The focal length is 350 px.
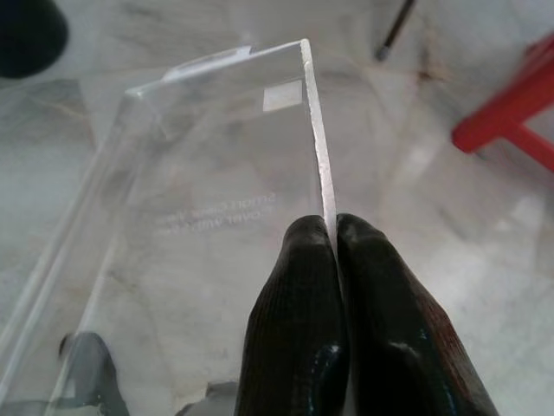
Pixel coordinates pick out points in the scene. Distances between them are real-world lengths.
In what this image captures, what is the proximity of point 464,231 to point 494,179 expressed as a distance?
151 mm

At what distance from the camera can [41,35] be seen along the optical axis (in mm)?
858

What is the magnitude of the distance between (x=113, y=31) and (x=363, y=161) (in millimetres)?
687

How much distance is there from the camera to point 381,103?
2.800ft

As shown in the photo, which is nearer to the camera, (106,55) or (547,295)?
(547,295)

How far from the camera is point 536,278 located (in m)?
0.660

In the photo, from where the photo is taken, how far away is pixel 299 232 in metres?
0.079

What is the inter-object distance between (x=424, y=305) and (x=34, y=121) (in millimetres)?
1006

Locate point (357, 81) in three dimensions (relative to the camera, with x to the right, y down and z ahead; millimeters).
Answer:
(203, -301, 865)

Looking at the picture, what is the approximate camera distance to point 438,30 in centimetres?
89.7

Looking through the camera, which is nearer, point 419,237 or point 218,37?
point 419,237

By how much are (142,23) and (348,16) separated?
51.8cm

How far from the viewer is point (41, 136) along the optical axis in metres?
0.836

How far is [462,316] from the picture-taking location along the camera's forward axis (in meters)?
0.635

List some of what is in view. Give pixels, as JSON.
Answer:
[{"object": "clear plastic box", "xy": [208, 190]}]

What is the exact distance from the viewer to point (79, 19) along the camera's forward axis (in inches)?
34.47

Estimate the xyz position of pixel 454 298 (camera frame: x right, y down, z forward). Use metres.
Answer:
(0.329, 0.173, 0.647)
